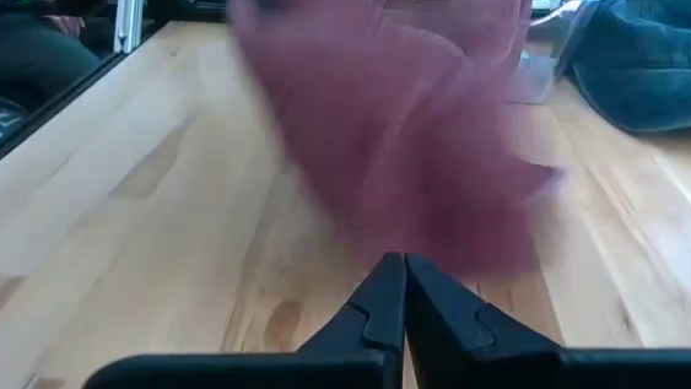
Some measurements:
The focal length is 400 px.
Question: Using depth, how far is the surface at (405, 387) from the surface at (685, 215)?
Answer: About 0.252 m

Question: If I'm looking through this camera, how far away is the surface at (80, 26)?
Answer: About 0.578 m

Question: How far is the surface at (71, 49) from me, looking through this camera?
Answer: About 0.552 m

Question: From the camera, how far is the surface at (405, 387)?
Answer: About 0.192 m

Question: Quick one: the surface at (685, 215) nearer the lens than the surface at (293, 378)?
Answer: No

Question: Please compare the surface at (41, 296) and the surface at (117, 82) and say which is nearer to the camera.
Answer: The surface at (41, 296)

